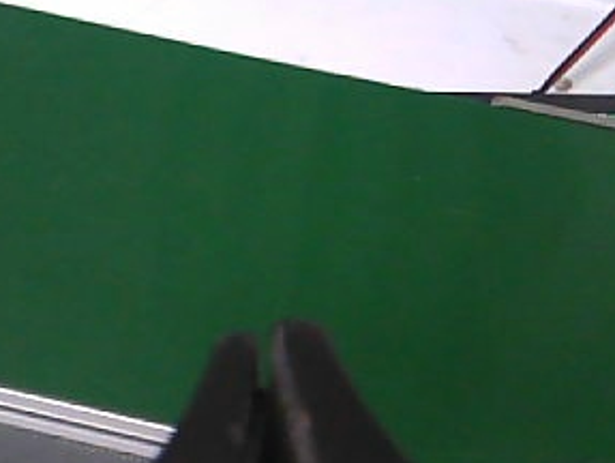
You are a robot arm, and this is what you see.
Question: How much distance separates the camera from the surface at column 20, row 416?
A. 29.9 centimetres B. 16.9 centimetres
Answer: A.

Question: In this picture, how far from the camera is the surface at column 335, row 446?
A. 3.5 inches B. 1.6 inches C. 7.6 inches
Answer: A.

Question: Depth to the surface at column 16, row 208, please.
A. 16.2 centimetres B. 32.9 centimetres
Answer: B.

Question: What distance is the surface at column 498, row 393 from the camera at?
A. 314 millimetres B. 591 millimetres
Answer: A.

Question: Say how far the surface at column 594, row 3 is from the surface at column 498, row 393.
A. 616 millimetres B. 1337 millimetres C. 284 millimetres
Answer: C.

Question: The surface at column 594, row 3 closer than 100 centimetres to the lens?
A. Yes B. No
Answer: A.

